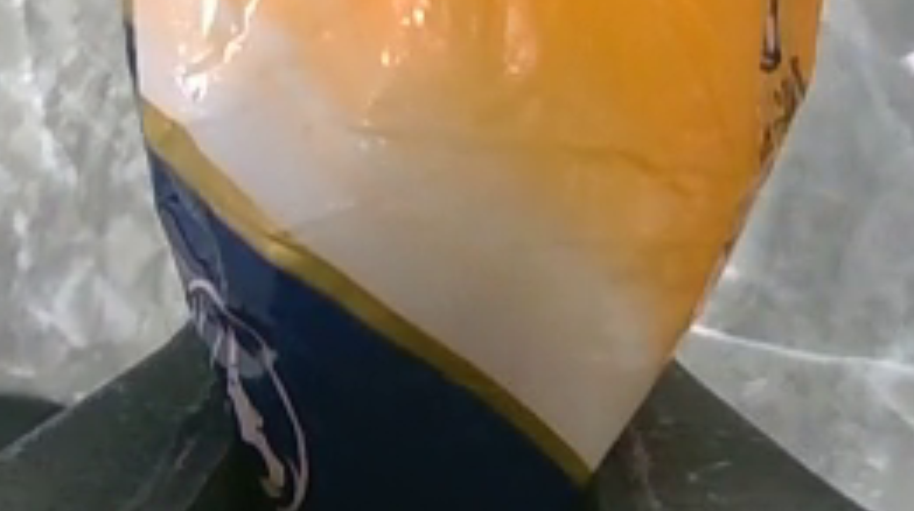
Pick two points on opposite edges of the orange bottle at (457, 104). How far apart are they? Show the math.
Actual span ≈ 4.3 cm
Edges: (138, 104), (803, 104)
Span in pixels = 803 - 138 = 665 px
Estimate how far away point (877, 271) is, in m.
0.380
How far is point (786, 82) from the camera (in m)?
0.088
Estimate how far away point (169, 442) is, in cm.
9.1
